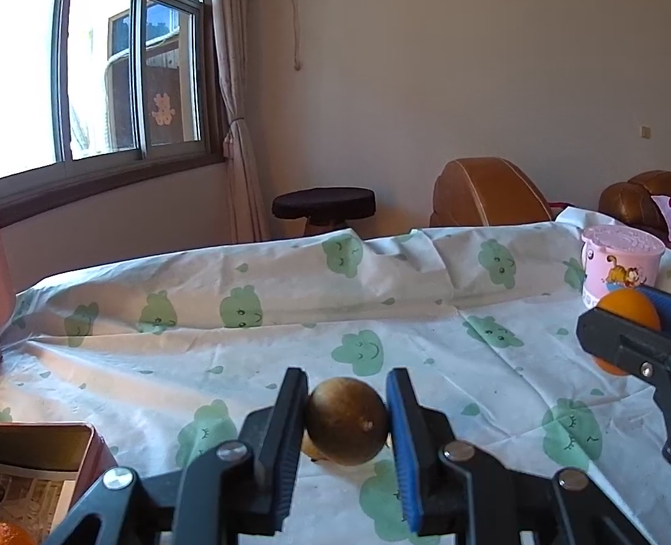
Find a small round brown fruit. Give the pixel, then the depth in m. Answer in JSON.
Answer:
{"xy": [348, 419], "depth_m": 0.098}

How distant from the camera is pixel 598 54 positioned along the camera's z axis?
70.71 inches

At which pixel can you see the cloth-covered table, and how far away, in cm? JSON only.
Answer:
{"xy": [232, 355], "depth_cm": 31.9}

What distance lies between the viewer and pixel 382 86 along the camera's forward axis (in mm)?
2225

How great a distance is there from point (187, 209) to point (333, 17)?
5.162ft

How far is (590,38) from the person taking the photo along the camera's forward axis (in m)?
1.770

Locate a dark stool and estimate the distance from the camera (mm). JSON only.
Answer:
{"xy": [324, 204], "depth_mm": 2007}

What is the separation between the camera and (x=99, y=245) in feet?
4.216

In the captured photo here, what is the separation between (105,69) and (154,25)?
0.500 metres

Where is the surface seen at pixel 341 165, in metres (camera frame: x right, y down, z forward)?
(0.039, -0.710, 2.450)

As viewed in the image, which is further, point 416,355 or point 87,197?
point 87,197

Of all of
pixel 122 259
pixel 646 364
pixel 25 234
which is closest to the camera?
pixel 646 364

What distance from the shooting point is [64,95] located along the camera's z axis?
1.062 meters

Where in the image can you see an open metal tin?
[15,432]

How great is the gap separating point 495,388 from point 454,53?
2.425 m

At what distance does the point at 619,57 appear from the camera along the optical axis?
175.9 cm

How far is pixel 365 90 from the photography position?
2255 mm

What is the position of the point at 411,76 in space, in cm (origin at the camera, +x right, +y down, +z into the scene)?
(47.5, -125.6, 216.4)

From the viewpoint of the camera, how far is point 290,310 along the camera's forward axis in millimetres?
371

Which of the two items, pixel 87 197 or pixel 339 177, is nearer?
pixel 87 197

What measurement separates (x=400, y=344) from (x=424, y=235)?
162 mm
